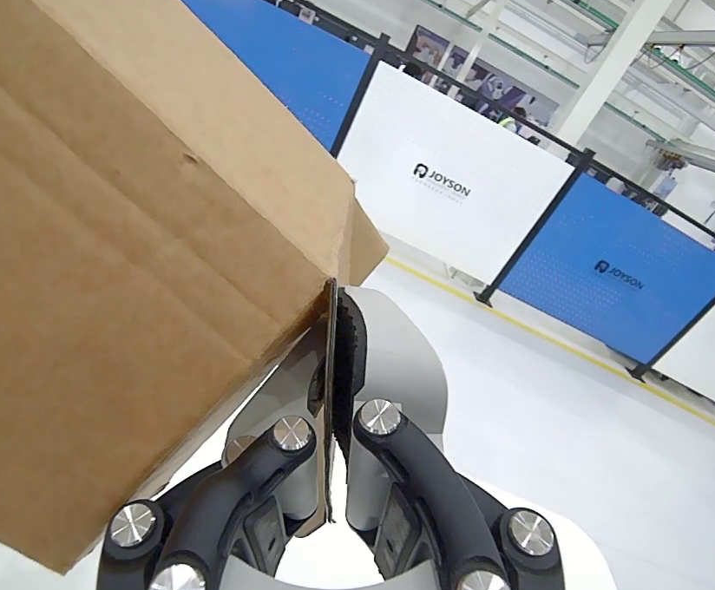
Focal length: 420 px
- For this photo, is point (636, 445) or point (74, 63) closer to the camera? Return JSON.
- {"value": "point (74, 63)"}
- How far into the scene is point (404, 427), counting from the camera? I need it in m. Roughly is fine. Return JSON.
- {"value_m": 0.08}
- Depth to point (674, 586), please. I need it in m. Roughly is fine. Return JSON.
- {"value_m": 1.49}
